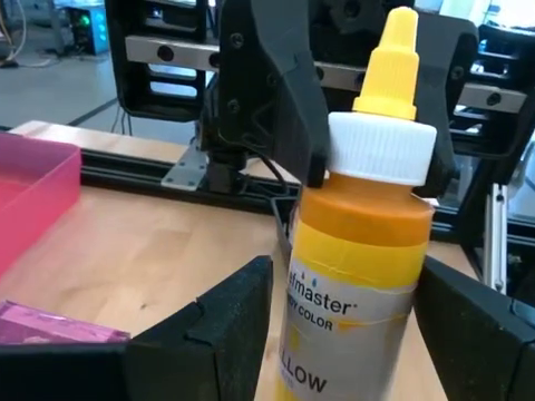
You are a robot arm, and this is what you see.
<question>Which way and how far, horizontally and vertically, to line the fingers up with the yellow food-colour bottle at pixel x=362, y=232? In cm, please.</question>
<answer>0 to the right and 2 up</answer>
